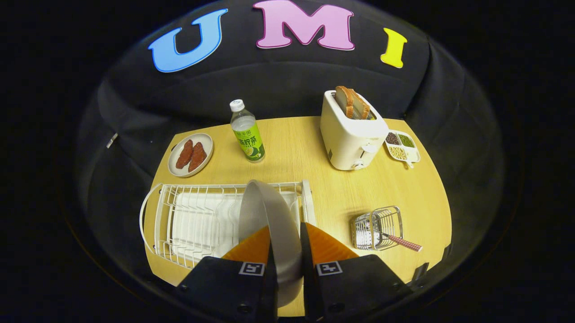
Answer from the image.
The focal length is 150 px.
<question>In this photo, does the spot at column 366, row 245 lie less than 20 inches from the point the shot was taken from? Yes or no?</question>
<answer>yes</answer>
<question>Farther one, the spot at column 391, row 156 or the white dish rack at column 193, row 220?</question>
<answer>the spot at column 391, row 156</answer>
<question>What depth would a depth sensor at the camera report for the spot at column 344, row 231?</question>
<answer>12.1 inches</answer>
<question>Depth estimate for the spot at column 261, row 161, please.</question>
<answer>17.0 inches</answer>
